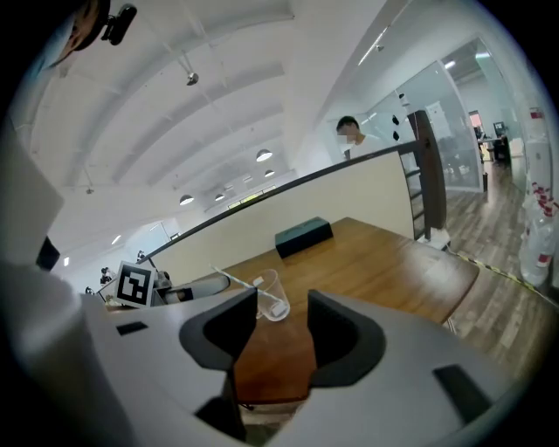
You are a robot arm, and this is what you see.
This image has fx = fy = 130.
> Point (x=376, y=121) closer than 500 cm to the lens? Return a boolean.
true
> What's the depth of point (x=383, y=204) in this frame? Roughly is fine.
roughly 67 cm
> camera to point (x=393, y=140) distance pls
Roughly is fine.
roughly 240 cm
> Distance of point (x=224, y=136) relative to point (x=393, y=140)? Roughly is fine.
roughly 481 cm
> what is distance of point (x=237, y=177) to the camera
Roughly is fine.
roughly 622 cm
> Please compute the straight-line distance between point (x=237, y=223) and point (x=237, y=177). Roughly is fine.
roughly 635 cm
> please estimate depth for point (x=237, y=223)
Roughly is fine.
roughly 66 cm
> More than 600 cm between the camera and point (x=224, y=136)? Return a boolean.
false
